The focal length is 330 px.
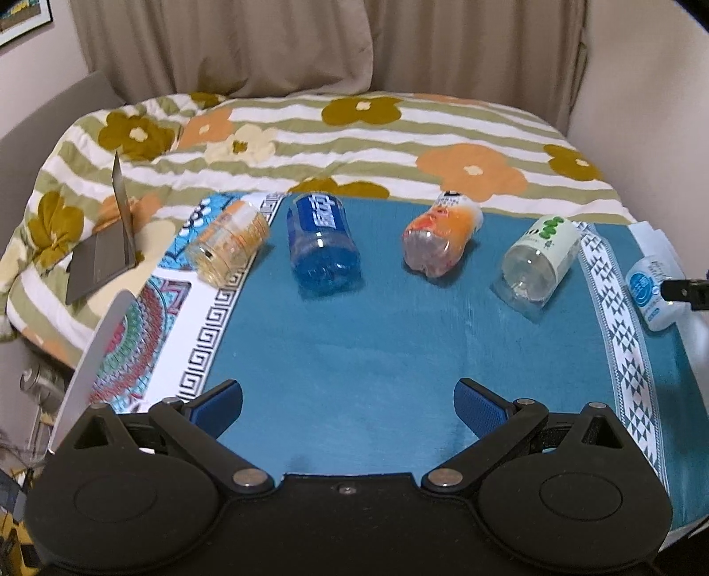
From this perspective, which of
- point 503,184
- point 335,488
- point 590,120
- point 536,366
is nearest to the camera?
point 335,488

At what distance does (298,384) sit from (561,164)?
0.962 m

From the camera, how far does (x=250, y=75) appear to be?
1.162 metres

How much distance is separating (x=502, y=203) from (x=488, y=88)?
32.76 inches

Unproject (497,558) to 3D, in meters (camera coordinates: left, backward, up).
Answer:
(-0.024, -0.038, -0.041)

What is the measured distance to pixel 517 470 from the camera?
0.190ft

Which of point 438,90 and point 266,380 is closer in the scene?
point 266,380

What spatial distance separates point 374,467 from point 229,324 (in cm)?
19.0

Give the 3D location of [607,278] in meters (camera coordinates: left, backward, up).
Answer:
(-0.325, -0.317, 0.035)

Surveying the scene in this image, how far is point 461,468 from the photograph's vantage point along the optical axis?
6.3 cm

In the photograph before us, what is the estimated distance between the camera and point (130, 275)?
607mm

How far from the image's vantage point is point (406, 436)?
24.1cm

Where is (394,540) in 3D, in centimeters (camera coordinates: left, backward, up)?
(-0.8, -4.5, -3.9)

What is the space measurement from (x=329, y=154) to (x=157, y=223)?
0.493 m

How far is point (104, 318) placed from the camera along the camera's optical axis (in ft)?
0.902

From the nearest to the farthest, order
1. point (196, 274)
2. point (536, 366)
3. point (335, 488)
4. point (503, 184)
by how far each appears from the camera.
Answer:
point (335, 488) < point (536, 366) < point (196, 274) < point (503, 184)

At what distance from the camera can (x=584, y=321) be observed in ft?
0.944

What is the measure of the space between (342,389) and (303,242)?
131 mm

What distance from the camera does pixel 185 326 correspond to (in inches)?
12.21

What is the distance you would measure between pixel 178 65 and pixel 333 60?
716 mm

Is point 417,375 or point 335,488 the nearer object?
point 335,488

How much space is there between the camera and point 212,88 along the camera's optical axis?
47.69 inches

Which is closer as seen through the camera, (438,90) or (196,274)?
(196,274)
